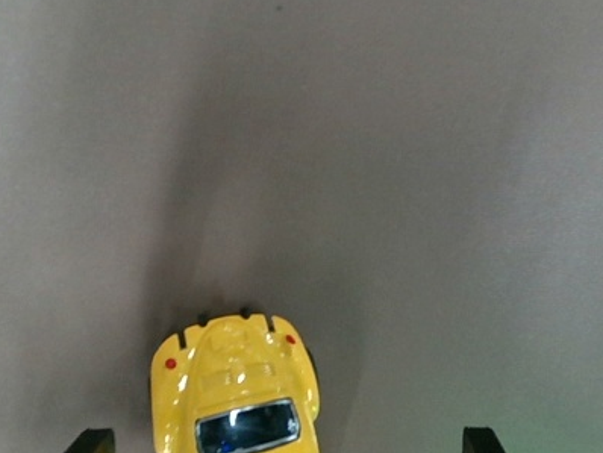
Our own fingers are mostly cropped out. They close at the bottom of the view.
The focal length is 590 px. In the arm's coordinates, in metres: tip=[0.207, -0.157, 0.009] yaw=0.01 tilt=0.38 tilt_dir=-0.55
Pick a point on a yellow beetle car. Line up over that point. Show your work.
Yellow beetle car: pixel (234, 378)
Spot straight below the gripper: (290, 439)
Gap right in the picture: about -0.015 m
Gap up in the picture: about 0.023 m
Picture right, in the arm's axes = (cos(yaw), sin(yaw)) = (cos(0.01), sin(0.01)) = (1.000, 0.010)
Picture up, in the arm's axes = (-sin(yaw), cos(yaw)) = (-0.010, 1.000)
Move = gap right * picture right + gap up * picture up = -0.015 * (1.000, 0.010) + 0.023 * (-0.010, 1.000) = (-0.015, 0.023) m
Goal = tip + move = (0.207, -0.157) + (-0.015, 0.023) = (0.192, -0.134) m
Distance to move = sqrt((-0.015)^2 + 0.023^2) = 0.027 m
Lined up before moving (within 0.02 m)? 0.027 >= 0.02, so no
